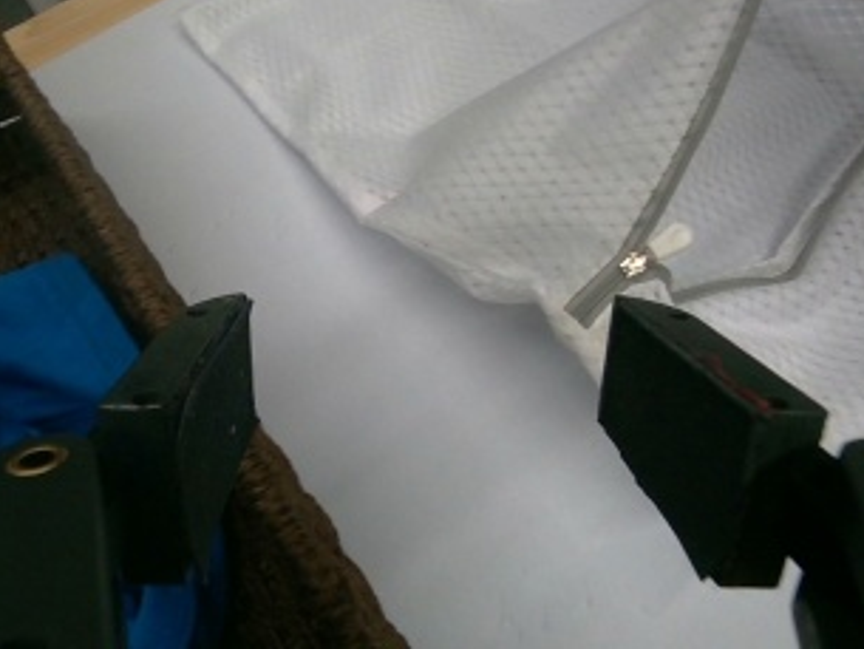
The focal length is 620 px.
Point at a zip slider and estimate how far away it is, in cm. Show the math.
Pixel: (669, 242)
Opposite edges: (573, 316), (686, 226)
Size in the image = √((686 - 573)² + (316 - 226)²) = 144 px
Real size ≈ 5.2 cm
Depth = focal length · real size / size in the image = 620 · 5.2 / 144 = 22.4 cm
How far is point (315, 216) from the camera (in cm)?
29.8
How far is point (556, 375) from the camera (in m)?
0.258
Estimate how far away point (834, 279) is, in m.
0.256
